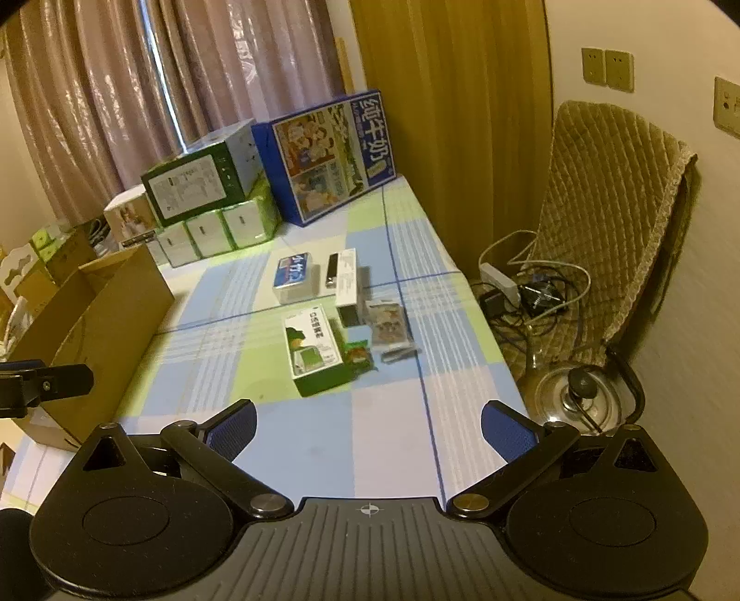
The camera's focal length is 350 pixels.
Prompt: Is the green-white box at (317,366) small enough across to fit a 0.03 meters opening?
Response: No.

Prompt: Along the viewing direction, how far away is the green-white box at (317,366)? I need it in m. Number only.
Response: 0.360

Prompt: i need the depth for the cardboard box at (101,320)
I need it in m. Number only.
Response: 0.389

